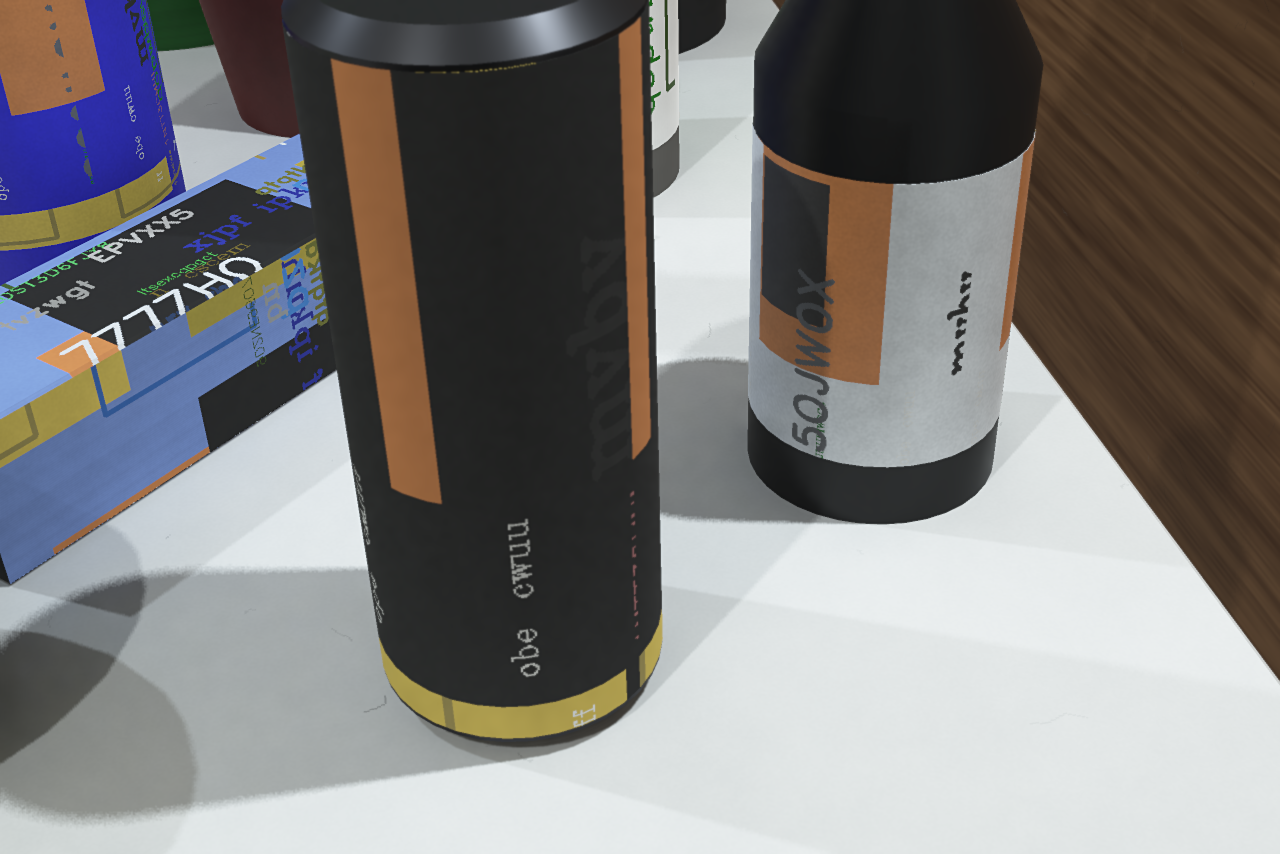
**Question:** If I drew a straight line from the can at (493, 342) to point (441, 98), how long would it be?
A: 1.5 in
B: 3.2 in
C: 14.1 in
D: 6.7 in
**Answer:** A

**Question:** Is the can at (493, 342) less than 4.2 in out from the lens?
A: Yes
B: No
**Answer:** B

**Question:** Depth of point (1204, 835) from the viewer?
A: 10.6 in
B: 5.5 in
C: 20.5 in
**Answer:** A

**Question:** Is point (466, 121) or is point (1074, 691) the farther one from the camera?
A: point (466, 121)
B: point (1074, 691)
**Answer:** B

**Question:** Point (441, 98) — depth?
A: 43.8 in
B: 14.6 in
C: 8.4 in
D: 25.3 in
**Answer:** C

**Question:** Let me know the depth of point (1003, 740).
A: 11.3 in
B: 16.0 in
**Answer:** A

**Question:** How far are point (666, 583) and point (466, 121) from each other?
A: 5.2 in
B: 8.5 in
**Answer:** A

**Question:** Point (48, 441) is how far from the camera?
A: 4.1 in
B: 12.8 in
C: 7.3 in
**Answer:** B

